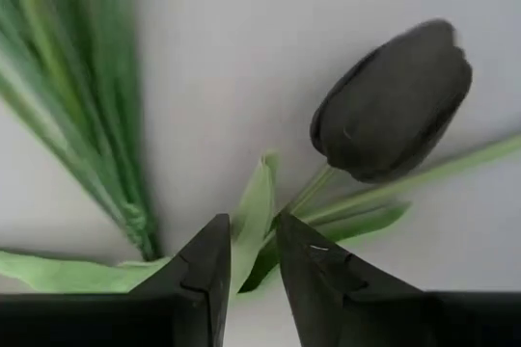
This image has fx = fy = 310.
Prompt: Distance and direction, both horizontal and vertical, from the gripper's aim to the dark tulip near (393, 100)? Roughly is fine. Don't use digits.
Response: three centimetres to the right, then five centimetres up

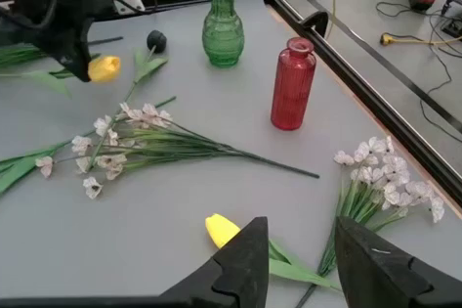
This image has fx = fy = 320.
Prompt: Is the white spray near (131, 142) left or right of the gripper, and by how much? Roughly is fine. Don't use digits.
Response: twenty-one centimetres to the left

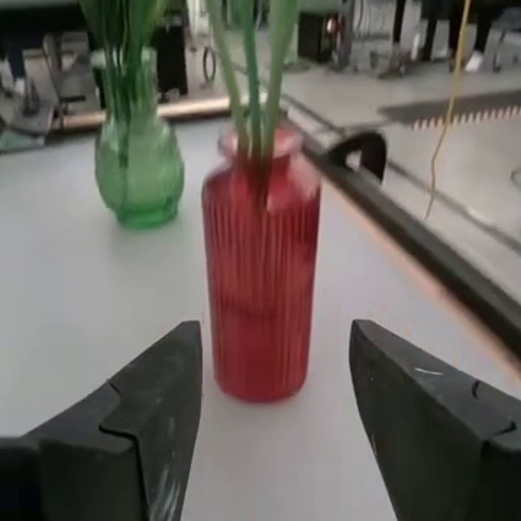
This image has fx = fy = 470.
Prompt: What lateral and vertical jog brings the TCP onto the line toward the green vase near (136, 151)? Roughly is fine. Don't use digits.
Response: nine centimetres to the left, then one centimetre up

